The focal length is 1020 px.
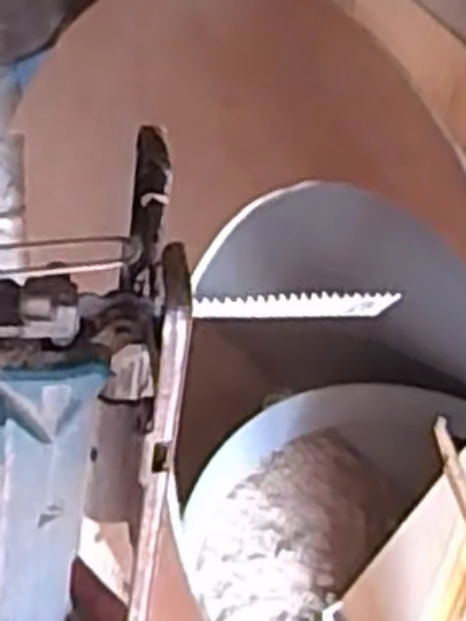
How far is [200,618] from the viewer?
3.527 ft

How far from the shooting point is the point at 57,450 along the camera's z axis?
28.0 centimetres

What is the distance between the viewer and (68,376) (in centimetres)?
26.3

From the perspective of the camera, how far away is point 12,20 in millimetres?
1577

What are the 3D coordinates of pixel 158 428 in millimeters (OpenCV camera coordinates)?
(-18, 28, 249)

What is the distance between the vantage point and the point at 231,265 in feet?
4.208

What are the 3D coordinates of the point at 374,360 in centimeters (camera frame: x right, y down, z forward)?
(16.3, 5.6, 118.2)

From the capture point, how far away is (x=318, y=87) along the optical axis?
907 millimetres

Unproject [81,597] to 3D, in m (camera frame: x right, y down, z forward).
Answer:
(-0.056, 0.104, 0.387)

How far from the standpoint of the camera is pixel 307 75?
91.9 centimetres

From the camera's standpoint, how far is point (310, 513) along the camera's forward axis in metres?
1.276

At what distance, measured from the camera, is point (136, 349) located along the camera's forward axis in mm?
295
